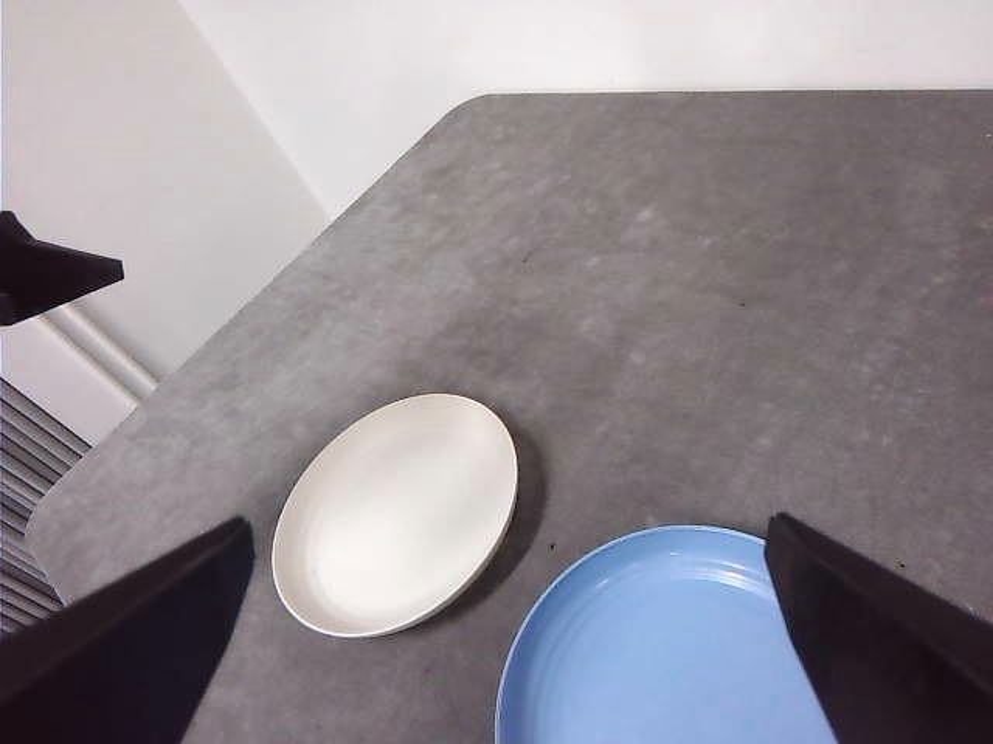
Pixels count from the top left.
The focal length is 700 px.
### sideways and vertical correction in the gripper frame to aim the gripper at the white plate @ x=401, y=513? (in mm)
Move 82 mm left and 223 mm down.

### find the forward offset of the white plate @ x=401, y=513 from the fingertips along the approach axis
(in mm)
The white plate: 353 mm.

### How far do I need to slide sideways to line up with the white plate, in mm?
82 mm left, roughly.

